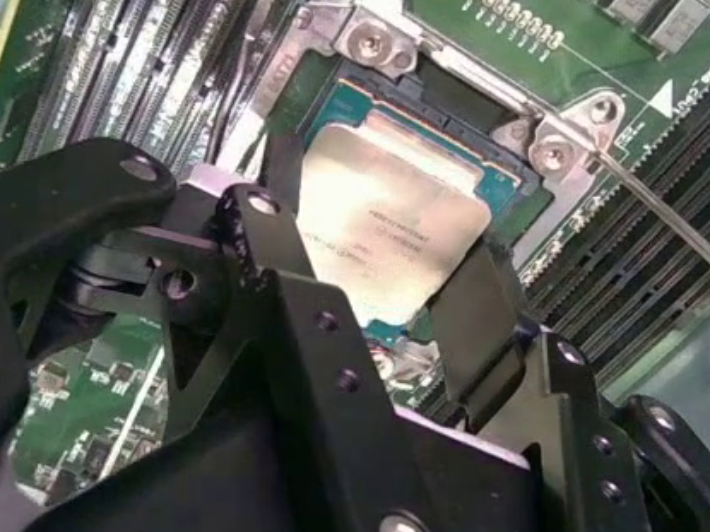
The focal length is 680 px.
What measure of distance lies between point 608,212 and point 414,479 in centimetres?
11.2

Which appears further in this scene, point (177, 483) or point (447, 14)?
point (447, 14)

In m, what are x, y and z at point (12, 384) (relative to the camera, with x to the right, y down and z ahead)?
(-0.031, 0.011, 0.061)

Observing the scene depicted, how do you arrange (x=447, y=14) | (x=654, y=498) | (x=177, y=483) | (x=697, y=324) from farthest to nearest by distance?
(x=697, y=324), (x=447, y=14), (x=654, y=498), (x=177, y=483)

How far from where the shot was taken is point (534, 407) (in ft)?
0.348

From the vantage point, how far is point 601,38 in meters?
0.140

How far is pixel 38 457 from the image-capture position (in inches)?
8.27

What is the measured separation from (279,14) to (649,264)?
0.107m

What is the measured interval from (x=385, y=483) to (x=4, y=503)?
0.035m

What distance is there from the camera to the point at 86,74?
14.1 centimetres

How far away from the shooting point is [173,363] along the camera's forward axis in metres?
0.105

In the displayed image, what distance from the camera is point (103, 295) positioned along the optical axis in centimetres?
9.9

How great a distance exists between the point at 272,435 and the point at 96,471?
0.526 ft

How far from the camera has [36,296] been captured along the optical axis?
8.5cm

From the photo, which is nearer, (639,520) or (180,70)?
(639,520)

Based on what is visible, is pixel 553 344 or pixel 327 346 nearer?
pixel 327 346

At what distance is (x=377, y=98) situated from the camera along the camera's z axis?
138mm

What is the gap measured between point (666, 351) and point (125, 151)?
0.149 metres

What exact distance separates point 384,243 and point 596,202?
0.052 metres

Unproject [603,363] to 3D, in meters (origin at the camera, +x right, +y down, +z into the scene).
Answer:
(0.067, 0.026, 0.186)

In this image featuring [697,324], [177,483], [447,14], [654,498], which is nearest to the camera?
[177,483]

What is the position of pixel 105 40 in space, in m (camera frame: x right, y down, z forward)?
(-0.052, -0.047, 0.137)

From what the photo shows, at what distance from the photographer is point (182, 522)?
6.2 centimetres
